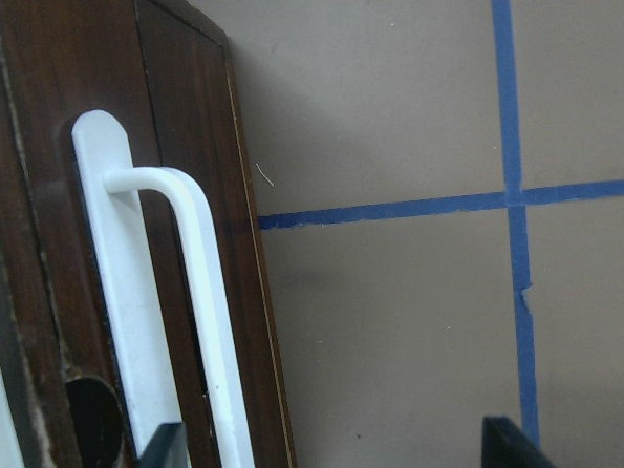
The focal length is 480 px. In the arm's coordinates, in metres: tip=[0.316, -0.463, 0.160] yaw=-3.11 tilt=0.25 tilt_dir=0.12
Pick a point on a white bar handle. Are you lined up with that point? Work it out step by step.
White bar handle: pixel (109, 177)
Where the gripper would land: (376, 313)
Gap right in the image: about -0.074 m
Gap up in the image: about 0.083 m
Image right, in the arm's axes = (cos(yaw), sin(yaw)) = (cos(-3.11), sin(-3.11)) = (-1.000, -0.032)
Image up, in the arm's axes = (-sin(yaw), cos(yaw)) = (0.032, -1.000)
Move = gap right * image right + gap up * image up = -0.074 * (-1.000, -0.032) + 0.083 * (0.032, -1.000) = (0.077, -0.081) m
Goal = tip + move = (0.316, -0.463) + (0.077, -0.081) = (0.393, -0.544) m
Length of the move = sqrt(0.077^2 + (-0.081)^2) = 0.112 m
Lined up (within 0.02 m)? 0.112 >= 0.02, so no
